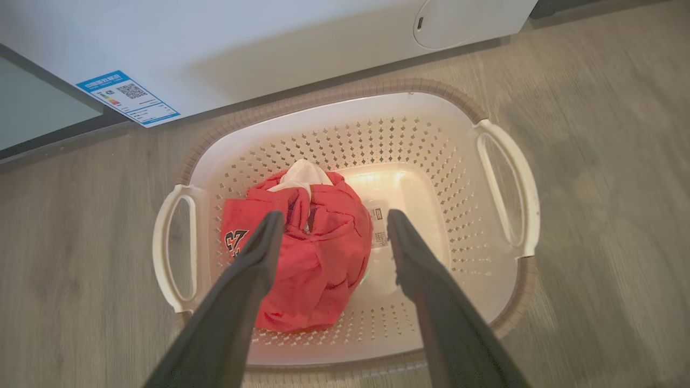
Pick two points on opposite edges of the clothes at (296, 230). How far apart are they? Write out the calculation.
Actual size ≈ 18.5 cm
Opposite edges: (273, 174), (334, 323)
Size in pixels = √((334 − 273)² + (323 − 174)²) = 161 px
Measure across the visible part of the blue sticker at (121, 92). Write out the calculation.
Actual size ≈ 11.2 cm
Opposite edges: (96, 77), (168, 121)
Size in pixels = √((168 − 96)² + (121 − 77)²) = 84 px
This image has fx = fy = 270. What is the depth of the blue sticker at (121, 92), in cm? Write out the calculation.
Depth = focal length × actual size / size in pixels = 270 × 11.2 / 84 = 36.0 cm
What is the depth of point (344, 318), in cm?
30.6
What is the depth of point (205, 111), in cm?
41.8
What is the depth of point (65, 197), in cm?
46.9
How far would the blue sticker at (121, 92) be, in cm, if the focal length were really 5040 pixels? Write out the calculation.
Depth = focal length × actual size / size in pixels = 5040 × 11.2 / 84 = 672.0 cm
